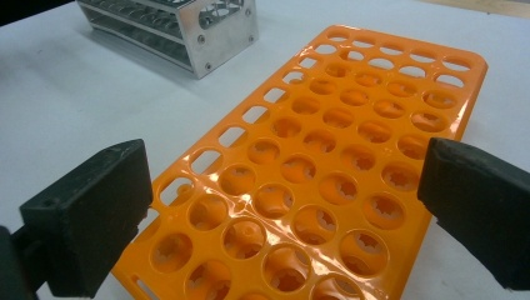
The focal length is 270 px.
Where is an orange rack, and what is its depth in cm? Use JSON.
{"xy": [291, 221], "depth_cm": 12.2}
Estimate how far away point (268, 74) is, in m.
0.284
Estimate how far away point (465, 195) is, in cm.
6.9
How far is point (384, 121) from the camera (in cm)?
15.6
